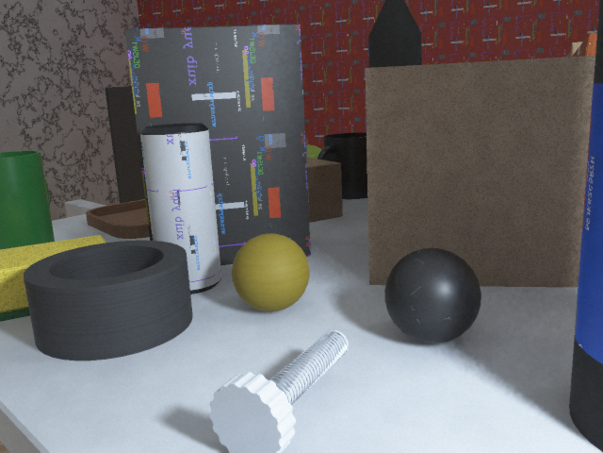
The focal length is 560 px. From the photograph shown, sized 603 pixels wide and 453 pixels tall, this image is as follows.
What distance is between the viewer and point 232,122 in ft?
1.64

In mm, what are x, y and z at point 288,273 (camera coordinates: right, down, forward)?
(-9, 32, 388)

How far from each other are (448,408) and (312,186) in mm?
412

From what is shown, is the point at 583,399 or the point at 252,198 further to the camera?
the point at 252,198

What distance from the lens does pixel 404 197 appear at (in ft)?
1.43

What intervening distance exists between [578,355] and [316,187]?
0.44m

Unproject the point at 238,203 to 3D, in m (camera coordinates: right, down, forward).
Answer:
(-0.058, -0.021, 0.518)

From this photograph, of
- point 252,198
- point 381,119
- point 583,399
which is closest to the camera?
point 583,399

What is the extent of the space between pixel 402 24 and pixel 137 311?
0.72 meters

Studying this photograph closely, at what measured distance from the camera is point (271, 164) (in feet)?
1.69

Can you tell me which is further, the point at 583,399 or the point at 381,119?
the point at 381,119

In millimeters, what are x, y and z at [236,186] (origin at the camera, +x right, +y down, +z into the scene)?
(-60, -37, 514)

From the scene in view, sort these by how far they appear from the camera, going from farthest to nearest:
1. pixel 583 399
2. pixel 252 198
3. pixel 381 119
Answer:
pixel 252 198 → pixel 381 119 → pixel 583 399

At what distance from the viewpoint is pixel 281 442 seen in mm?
237

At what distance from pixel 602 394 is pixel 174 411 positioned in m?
0.20

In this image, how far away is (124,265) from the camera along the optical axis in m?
0.43

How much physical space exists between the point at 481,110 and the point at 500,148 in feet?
0.10

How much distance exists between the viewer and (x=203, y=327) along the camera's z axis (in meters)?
0.39

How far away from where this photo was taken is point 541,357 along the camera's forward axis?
329 millimetres

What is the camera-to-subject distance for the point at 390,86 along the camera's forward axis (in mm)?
418

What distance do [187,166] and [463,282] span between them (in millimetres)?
223

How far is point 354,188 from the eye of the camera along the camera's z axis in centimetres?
79.3
